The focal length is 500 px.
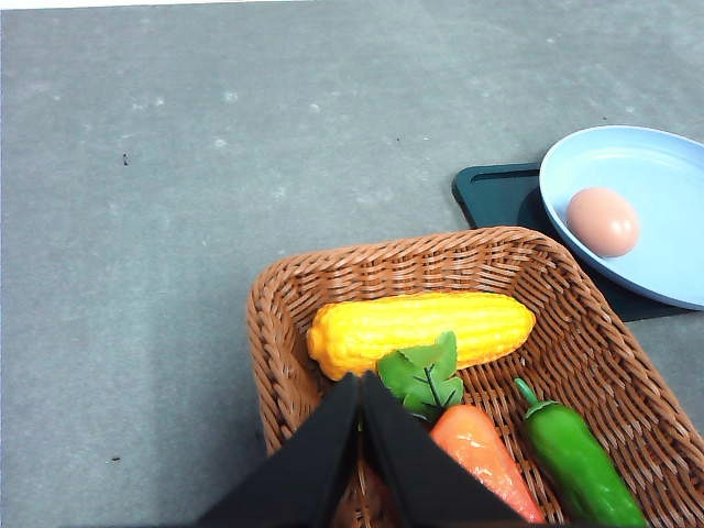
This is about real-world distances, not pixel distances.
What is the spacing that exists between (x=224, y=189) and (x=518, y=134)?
291 mm

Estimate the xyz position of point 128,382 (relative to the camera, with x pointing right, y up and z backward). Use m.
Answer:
(-0.141, -0.070, -0.297)

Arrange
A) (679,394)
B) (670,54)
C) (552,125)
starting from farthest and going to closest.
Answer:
(670,54) > (552,125) > (679,394)

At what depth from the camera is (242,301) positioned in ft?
1.12

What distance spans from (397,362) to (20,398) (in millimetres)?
215

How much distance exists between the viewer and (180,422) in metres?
0.28

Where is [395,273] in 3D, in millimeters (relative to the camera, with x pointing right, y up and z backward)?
(18, -6, -304)

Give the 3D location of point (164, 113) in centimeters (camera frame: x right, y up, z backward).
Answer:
(-18.8, 13.9, -46.8)

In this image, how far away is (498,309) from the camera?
29.1 cm

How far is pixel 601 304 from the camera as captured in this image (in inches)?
11.34

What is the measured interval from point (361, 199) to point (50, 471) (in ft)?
0.91

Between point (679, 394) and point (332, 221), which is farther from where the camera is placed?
point (332, 221)

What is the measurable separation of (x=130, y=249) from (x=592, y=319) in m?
0.31

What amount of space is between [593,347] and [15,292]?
1.187ft

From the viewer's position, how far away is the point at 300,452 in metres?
0.09

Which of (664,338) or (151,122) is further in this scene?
(151,122)

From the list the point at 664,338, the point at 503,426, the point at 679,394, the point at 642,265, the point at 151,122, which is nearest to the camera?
the point at 503,426

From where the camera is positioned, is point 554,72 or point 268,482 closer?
point 268,482

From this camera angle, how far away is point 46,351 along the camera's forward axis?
0.30 m

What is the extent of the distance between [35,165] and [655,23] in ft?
2.57

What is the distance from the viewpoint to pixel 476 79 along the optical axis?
0.56 metres

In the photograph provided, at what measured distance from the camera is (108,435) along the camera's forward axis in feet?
0.91

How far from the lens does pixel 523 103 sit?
0.54 meters
